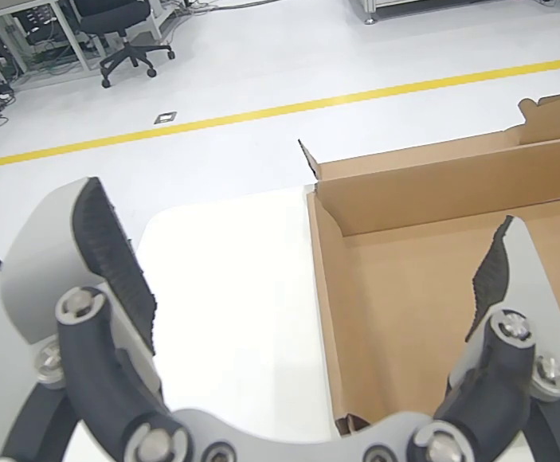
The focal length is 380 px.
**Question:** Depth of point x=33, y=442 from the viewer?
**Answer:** 0.07 meters

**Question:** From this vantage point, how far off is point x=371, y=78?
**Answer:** 2.16 meters

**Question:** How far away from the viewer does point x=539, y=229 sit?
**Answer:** 0.36 meters

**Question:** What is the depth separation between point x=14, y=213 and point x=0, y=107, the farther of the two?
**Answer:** 1.15 meters

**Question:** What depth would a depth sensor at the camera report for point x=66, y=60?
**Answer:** 3.53 meters

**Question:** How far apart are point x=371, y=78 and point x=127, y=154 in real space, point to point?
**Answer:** 1.46 meters

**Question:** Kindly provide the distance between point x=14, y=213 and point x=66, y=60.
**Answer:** 2.34 meters

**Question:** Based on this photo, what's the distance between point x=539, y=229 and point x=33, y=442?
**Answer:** 0.42 meters

